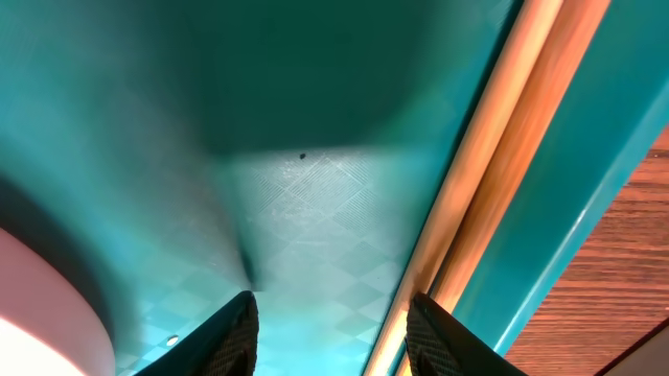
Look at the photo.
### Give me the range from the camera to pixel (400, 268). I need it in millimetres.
It's 99 mm away.

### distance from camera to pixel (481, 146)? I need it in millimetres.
Estimated at 68 mm.

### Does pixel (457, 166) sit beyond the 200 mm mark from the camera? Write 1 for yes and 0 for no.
0

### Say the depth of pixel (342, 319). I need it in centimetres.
The camera is 11.6 cm from pixel (342, 319).

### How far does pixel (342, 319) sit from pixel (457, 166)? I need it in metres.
Around 0.069 m.

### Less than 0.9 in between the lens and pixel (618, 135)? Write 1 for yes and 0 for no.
0

